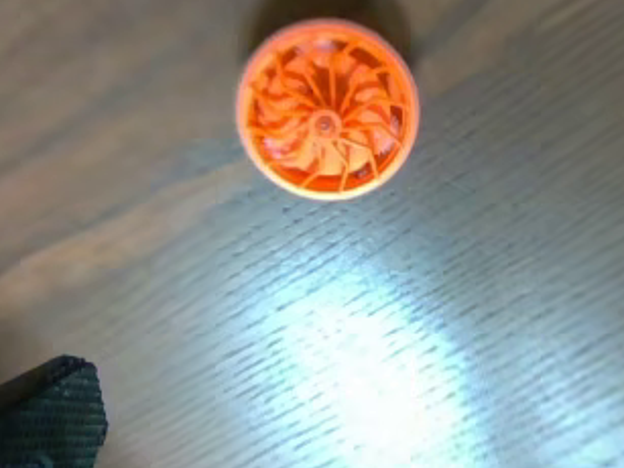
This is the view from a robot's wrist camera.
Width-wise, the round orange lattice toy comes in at 2.0 inches.
